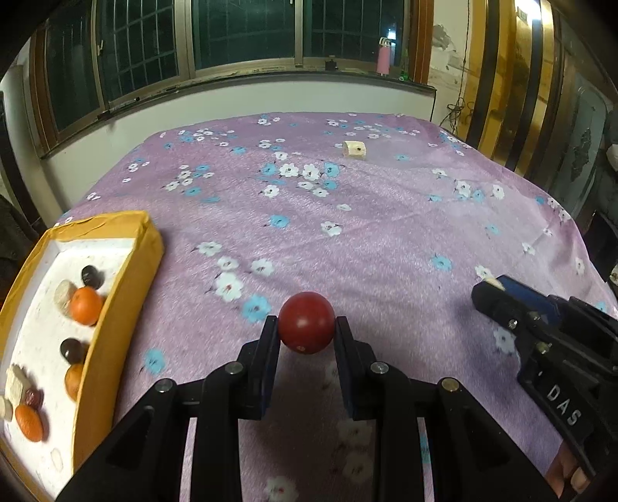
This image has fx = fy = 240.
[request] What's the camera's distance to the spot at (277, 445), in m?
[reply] Roughly 0.099 m
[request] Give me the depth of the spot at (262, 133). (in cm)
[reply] Roughly 42.1 cm
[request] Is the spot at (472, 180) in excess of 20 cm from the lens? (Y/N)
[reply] Y
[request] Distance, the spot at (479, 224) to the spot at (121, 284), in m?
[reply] Roughly 0.355 m
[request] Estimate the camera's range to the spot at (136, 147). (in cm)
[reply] Roughly 43.3 cm
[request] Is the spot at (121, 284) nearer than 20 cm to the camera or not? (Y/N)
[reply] Y
